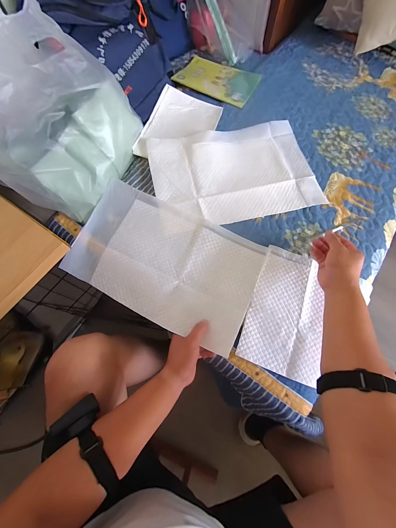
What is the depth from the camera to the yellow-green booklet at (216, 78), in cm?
76.8
